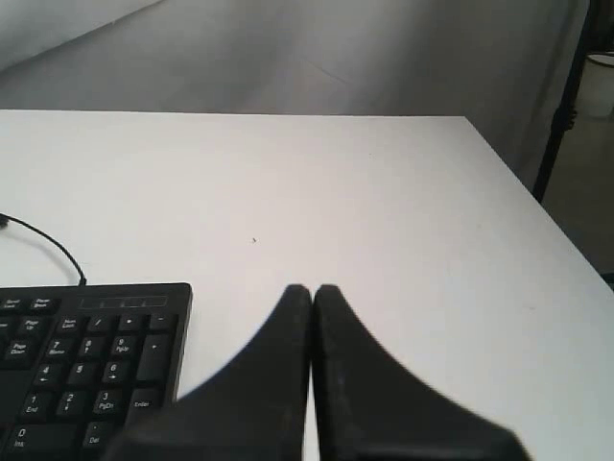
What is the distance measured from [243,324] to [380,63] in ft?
2.09

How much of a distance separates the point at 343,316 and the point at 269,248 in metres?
0.33

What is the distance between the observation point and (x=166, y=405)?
268mm

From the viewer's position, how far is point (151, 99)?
34.27 inches

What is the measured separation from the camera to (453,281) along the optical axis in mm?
393

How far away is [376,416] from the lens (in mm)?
60

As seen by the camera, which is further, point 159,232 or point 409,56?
point 409,56

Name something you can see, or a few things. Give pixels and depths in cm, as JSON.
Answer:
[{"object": "keyboard", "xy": [85, 361], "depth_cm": 28.7}, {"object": "dark stand", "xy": [566, 95], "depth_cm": 82.6}]

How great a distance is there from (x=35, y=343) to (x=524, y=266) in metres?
0.38

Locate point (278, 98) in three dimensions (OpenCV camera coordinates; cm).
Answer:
(-5.1, -20.9, 87.9)

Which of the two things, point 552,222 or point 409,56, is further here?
point 409,56

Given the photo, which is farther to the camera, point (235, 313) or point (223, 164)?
point (223, 164)

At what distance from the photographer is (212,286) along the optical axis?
37.7cm

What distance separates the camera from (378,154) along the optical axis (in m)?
0.58

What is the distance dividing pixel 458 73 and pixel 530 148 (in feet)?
0.77

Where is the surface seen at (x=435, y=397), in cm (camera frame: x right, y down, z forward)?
(1.8, 2.7, 6.8)

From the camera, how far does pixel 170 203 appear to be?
1.553 feet

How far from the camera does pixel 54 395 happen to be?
0.881 feet
